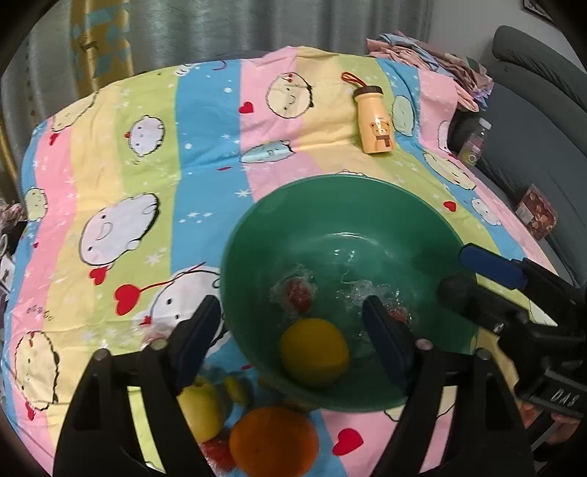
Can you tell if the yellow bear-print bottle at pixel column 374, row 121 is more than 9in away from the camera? yep
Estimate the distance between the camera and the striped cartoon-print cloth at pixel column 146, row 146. approx. 12.6in
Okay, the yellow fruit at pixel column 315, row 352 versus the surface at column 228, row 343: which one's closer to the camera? the yellow fruit at pixel column 315, row 352
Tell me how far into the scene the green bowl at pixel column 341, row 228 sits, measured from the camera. approx. 9.8in
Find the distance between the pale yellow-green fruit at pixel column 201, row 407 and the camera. approx. 4.4in
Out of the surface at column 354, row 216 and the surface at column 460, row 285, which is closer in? the surface at column 460, row 285
